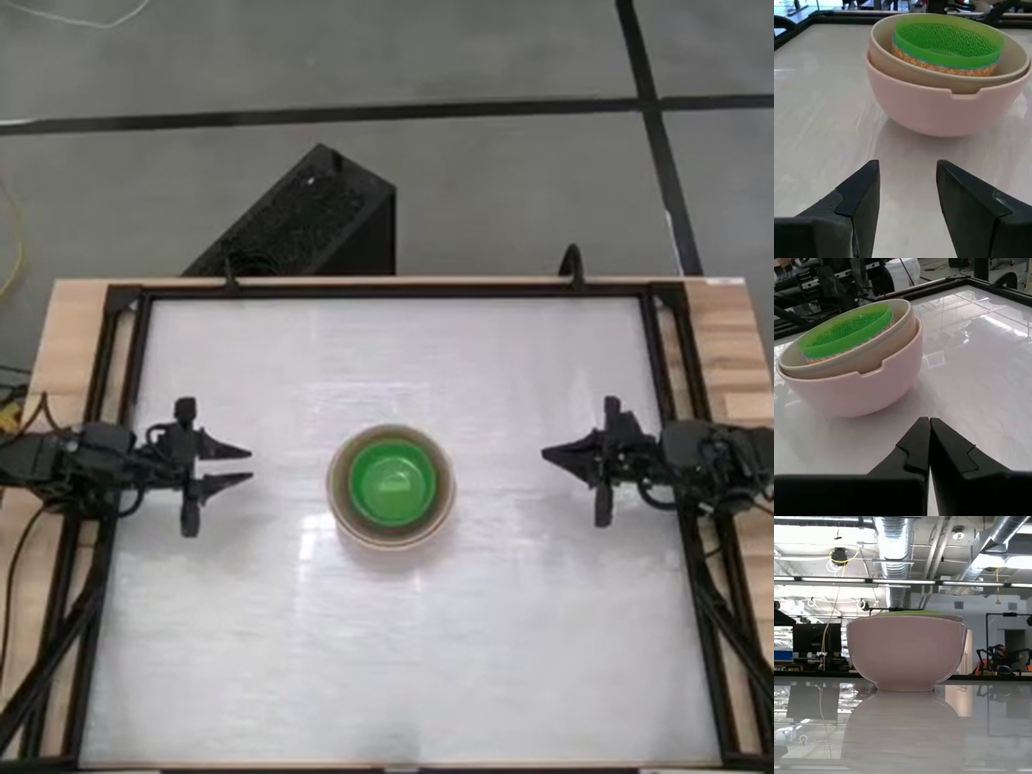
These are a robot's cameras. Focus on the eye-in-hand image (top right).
Measured left/right from the fingertips, the pink-salmon bowl at 942,104 sits 3.8cm to the right.
The along-axis distance from the fingertips to the pink-salmon bowl at 942,104 works out to 10.1cm.
